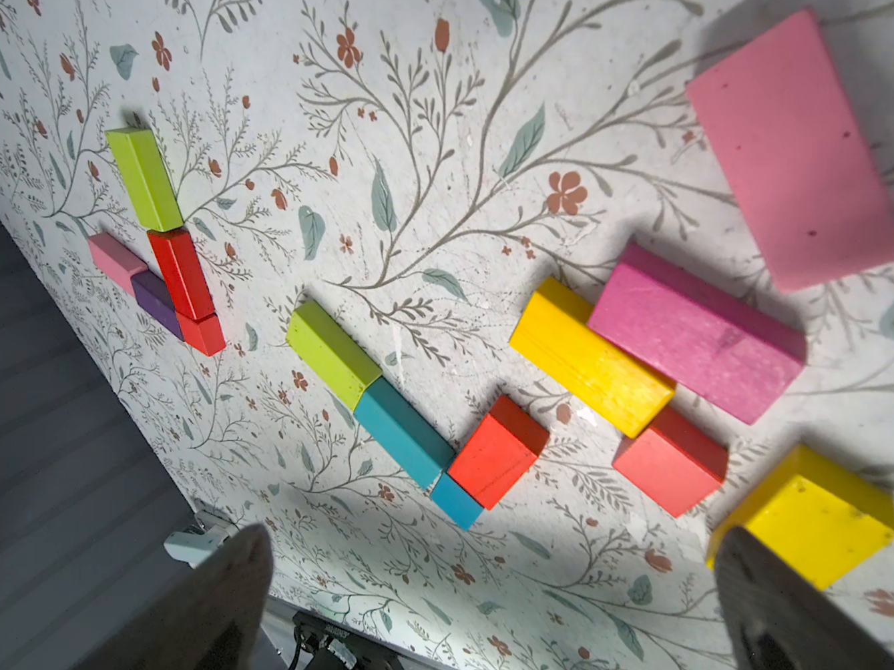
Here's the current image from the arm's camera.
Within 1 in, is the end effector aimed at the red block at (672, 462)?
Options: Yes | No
No
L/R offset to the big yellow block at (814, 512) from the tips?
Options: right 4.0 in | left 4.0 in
right 4.0 in
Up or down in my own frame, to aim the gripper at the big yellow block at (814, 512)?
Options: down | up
down
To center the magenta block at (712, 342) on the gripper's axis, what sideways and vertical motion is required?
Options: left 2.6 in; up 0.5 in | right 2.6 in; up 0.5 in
right 2.6 in; up 0.5 in
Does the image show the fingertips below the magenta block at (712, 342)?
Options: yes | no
yes
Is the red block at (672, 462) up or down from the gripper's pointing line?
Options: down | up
down
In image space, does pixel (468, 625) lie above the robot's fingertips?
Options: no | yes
no
